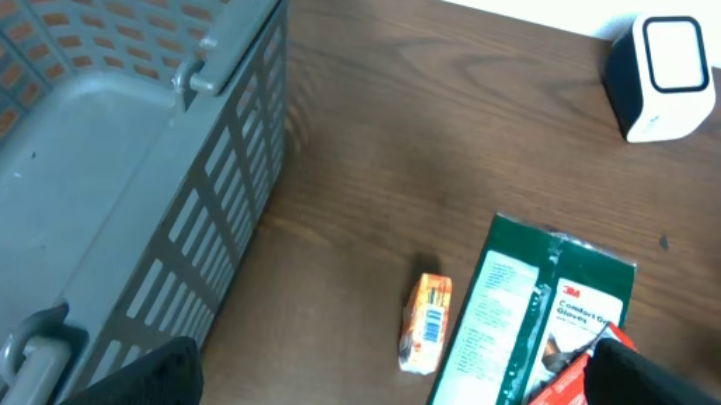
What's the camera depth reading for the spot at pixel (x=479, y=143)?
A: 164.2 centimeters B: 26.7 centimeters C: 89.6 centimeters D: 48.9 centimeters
D
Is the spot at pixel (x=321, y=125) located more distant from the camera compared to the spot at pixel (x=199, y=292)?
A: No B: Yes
B
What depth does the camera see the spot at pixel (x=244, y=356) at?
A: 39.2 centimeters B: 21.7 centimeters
A
